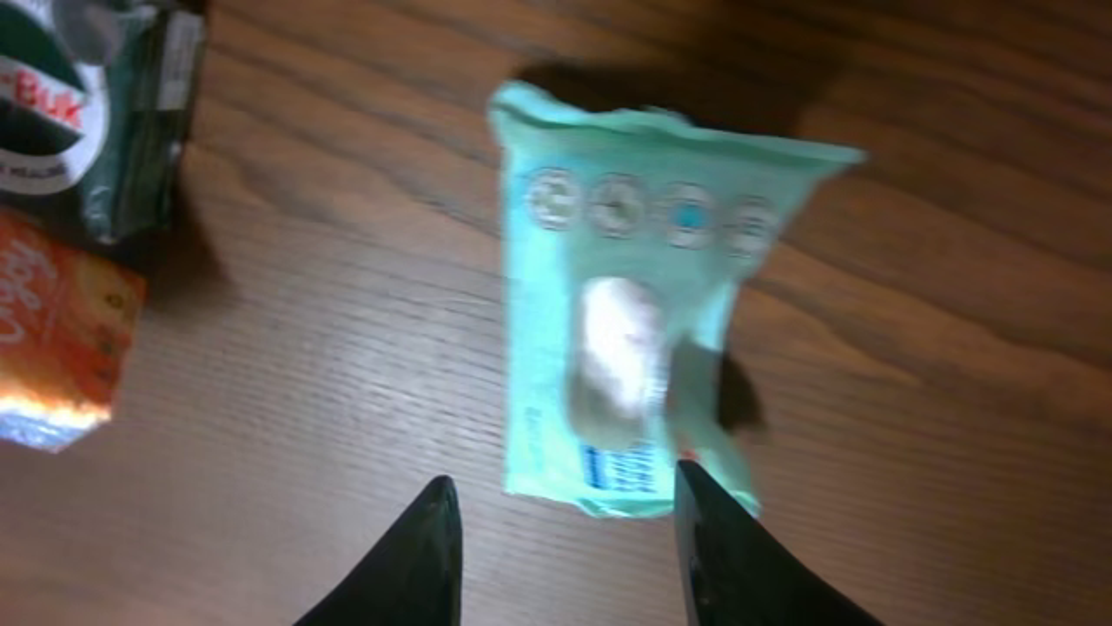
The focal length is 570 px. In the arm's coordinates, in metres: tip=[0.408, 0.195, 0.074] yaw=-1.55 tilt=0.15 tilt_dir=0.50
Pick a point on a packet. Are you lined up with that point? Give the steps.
Packet: at (650, 200)
Where the gripper would land: (566, 386)
Offset right in the image ≈ 0.019 m
Offset up in the image ≈ 0.048 m
Image right, in the arm's axes = (cos(yaw), sin(yaw)) = (cos(-1.55), sin(-1.55)) = (0.021, -1.000)
Image up, in the arm's axes = (-sin(yaw), cos(yaw)) = (1.000, 0.021)
Move = offset right * image right + offset up * image up = 0.019 * (0.021, -1.000) + 0.048 * (1.000, 0.021) = (0.048, -0.018) m
Goal = tip + move = (0.408, 0.195) + (0.048, -0.018) = (0.456, 0.177) m
Length of the move = sqrt(0.048^2 + (-0.018)^2) = 0.051 m
Lined up (within 0.02 m)? 0.051 >= 0.02, so no
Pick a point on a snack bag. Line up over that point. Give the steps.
Snack bag: at (72, 298)
Where the gripper would land: (566, 386)
Offset right in the image ≈ -0.131 m
Offset up in the image ≈ 0.021 m
Image right, in the arm's axes = (cos(yaw), sin(yaw)) = (cos(-1.55), sin(-1.55)) = (0.021, -1.000)
Image up, in the arm's axes = (-sin(yaw), cos(yaw)) = (1.000, 0.021)
Move = offset right * image right + offset up * image up = -0.131 * (0.021, -1.000) + 0.021 * (1.000, 0.021) = (0.018, 0.131) m
Goal = tip + move = (0.408, 0.195) + (0.018, 0.131) = (0.426, 0.326) m
Length of the move = sqrt(0.018^2 + 0.131^2) = 0.132 m
Lined up already (within 0.02 m)? 0.132 >= 0.02, so no
